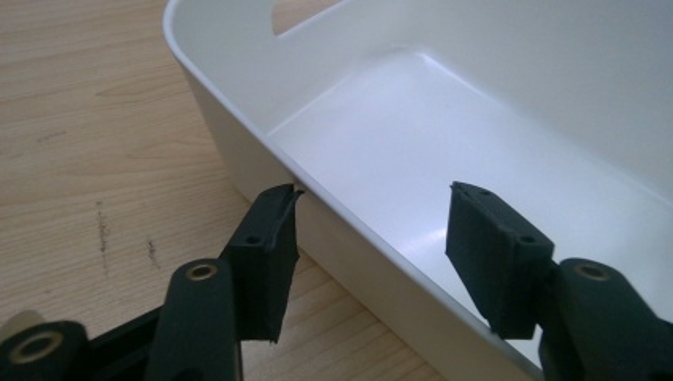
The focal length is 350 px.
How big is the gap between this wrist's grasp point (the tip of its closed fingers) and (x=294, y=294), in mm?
75

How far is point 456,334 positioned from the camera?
8.5 centimetres

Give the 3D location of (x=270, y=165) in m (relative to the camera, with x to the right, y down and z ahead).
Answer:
(-0.021, -0.008, 0.109)

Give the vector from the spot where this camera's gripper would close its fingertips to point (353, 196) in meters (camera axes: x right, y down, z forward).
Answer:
(-0.001, -0.004, 0.083)

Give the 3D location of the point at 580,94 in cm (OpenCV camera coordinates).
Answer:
(14.9, -5.9, 21.0)

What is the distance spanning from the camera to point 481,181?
0.689 feet

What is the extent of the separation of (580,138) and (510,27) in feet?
0.28

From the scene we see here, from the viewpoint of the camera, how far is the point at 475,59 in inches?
9.41

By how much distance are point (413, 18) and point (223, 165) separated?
16.9 centimetres

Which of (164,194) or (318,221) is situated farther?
(164,194)

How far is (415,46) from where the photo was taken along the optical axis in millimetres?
259

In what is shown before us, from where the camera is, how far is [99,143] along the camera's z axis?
198mm

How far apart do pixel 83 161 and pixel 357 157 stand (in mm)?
156

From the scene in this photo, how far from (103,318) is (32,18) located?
0.23 m

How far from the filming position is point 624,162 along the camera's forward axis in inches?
8.12

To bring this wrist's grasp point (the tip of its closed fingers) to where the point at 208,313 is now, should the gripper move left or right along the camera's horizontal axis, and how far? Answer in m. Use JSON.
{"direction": "left", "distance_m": 0.031}

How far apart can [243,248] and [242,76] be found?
0.14 m

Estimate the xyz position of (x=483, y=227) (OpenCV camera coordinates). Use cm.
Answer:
(3.3, 0.8, 7.7)

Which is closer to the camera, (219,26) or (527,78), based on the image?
(219,26)

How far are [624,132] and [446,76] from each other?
0.11 meters

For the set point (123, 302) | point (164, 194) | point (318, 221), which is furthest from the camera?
point (164, 194)

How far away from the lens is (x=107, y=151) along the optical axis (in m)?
0.20

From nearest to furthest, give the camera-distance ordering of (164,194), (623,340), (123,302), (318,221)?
(623,340) < (318,221) < (123,302) < (164,194)

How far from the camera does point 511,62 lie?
0.23m

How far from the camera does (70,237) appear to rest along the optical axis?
169 millimetres

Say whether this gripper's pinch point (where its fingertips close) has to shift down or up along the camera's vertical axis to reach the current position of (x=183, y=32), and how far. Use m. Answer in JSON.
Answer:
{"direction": "up", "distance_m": 0.072}
